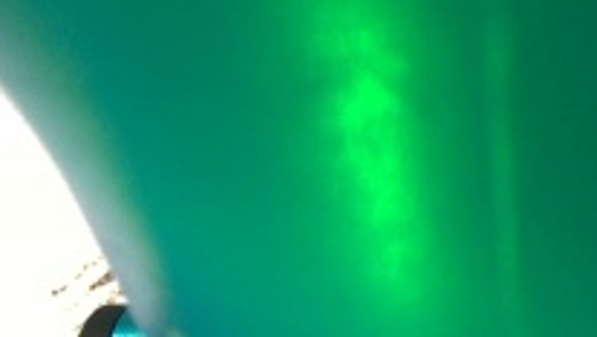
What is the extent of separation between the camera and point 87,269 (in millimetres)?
231

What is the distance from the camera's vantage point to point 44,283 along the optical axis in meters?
0.231

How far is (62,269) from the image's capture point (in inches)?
9.24

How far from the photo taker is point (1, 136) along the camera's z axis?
12.64 inches
